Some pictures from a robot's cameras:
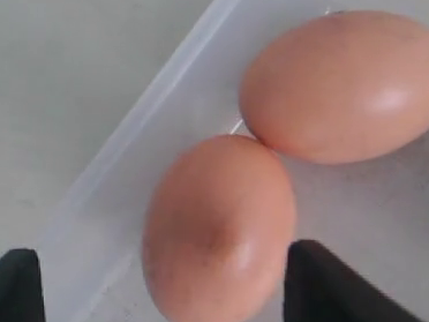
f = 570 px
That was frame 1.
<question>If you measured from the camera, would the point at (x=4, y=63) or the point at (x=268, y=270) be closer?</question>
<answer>the point at (x=268, y=270)</answer>
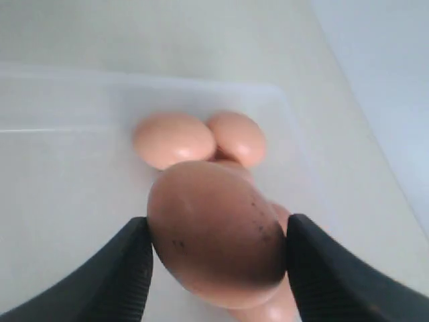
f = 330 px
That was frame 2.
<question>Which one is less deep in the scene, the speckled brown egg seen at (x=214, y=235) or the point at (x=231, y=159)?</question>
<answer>the speckled brown egg seen at (x=214, y=235)</answer>
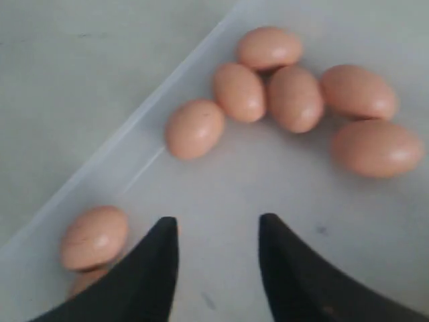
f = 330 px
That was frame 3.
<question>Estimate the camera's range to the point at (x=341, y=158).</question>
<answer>24 centimetres</answer>
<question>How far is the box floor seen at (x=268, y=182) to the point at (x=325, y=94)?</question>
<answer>8 centimetres</answer>
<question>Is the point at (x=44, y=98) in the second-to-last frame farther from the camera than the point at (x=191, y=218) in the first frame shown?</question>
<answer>yes</answer>
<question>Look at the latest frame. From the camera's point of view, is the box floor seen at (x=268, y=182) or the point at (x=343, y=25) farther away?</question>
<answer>the point at (x=343, y=25)</answer>
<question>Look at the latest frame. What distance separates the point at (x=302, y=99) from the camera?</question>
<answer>25 centimetres</answer>
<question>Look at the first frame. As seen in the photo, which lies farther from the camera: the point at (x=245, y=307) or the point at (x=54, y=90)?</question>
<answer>the point at (x=54, y=90)</answer>
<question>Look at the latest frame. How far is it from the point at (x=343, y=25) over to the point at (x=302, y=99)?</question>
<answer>12 centimetres</answer>
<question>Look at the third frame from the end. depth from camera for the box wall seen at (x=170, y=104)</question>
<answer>21 centimetres</answer>
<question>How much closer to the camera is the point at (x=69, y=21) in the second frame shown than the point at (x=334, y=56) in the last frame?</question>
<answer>5 centimetres</answer>
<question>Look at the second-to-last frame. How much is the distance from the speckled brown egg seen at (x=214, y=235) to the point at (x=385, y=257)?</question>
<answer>33 centimetres</answer>
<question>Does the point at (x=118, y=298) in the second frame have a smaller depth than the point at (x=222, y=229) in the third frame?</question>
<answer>yes</answer>
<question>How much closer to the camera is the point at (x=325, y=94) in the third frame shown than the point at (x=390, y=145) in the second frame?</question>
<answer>16 centimetres</answer>
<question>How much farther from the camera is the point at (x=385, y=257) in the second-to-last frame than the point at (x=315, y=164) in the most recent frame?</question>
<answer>8 centimetres</answer>
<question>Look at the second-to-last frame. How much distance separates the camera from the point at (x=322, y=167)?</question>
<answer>37 centimetres</answer>
